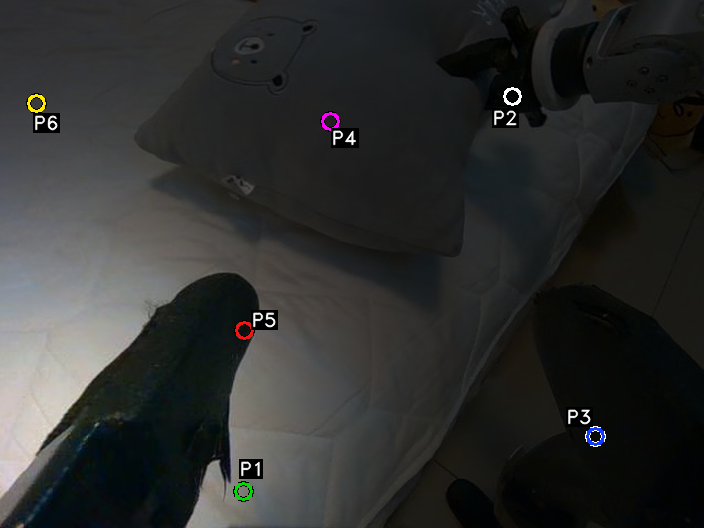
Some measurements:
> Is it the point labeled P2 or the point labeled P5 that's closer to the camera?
the point labeled P5
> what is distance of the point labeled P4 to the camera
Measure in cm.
around 31.6 cm
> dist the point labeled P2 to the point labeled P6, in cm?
around 49.8 cm
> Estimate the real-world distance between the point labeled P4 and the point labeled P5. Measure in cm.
around 25.0 cm
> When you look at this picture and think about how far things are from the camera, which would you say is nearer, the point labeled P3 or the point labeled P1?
the point labeled P3
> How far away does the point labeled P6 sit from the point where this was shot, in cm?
around 49.8 cm
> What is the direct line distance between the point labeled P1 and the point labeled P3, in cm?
around 25.6 cm
